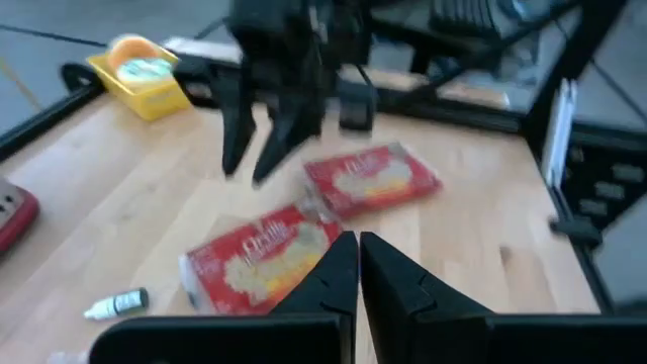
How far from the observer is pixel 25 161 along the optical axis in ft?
1.363

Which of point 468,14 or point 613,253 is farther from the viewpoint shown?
point 613,253

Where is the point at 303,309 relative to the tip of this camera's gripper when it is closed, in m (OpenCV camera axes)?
(-0.014, 0.003, -0.050)

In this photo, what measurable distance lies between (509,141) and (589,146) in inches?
5.04

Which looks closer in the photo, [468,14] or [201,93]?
[201,93]

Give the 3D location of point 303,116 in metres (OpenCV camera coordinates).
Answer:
(-0.019, -0.057, 0.272)

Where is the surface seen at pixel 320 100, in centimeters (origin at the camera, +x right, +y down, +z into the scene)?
(-0.4, -7.0, 26.9)

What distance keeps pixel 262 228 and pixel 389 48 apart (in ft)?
2.050

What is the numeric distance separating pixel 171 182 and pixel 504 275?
0.403 meters

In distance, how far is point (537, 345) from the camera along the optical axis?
35 mm

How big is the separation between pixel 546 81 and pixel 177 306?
1.862ft

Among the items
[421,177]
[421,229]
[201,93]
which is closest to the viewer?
[201,93]

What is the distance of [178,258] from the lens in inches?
13.08

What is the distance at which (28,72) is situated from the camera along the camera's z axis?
7.358 feet

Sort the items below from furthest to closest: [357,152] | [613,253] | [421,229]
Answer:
[613,253], [357,152], [421,229]

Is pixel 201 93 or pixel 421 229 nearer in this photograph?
pixel 201 93

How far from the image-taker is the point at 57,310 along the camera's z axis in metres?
0.285

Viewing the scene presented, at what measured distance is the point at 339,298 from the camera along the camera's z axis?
0.063 m

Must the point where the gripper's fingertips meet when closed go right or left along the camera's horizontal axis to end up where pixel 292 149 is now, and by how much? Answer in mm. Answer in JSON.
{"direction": "left", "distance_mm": 38}

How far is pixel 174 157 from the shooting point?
1.460 ft

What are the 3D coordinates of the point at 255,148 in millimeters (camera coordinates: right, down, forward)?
(-102, -54, 471)

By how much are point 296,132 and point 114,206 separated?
0.253m

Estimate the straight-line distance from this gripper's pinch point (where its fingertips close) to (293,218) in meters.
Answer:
0.265

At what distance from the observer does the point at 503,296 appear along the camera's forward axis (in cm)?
32.8

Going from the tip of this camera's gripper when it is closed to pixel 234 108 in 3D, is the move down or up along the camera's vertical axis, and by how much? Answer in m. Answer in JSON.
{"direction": "up", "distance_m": 0.081}

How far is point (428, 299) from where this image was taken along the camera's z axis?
62mm

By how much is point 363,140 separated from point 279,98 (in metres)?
0.249
